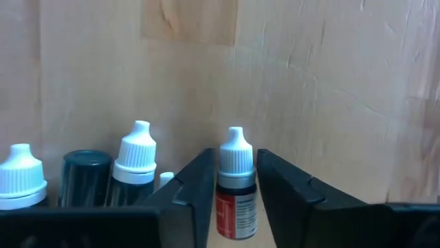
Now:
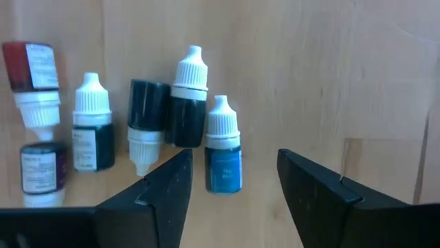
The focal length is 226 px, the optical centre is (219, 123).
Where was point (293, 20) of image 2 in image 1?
[254, 92]
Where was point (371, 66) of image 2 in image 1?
[333, 142]
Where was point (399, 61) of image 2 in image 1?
[361, 138]
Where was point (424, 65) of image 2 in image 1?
[385, 143]
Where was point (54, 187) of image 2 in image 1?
out of view
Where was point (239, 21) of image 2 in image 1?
[196, 89]
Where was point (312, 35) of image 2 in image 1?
[273, 108]
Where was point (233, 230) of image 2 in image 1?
out of view
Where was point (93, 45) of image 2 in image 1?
[31, 107]
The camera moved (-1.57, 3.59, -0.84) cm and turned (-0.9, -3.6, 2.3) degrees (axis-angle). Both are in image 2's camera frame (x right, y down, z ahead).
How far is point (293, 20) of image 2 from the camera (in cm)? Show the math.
Same point in image 1: (254, 92)
Lens distortion: small
Without the rotation = (254, 92) rotated by (0.9, 3.6, -2.3) degrees = (267, 86)
Parallax in y = 86 - 20 = 66 px
Pixels from centre = 86 - 123 = -37 px
Depth = (focal length * move down - pixels from centre * move ahead) / parallax = (226 * 3.59 - (-37) * (-0.84)) / 66 = (811.34 - 31.08) / 66 = 780.26 / 66 = 11.8 cm
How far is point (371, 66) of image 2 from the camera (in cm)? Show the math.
Same point in image 1: (333, 142)
Lens distortion: small
Without the rotation = (333, 142) rotated by (0.9, 3.6, -2.3) degrees = (352, 134)
Parallax in y = 134 - 66 = 68 px
Pixels from centre = 134 - 123 = 11 px
Depth = (focal length * move down - pixels from centre * move ahead) / parallax = (226 * 3.59 - 11 * (-0.84)) / 68 = (811.34 - (-9.24)) / 68 = 820.58 / 68 = 12.1 cm
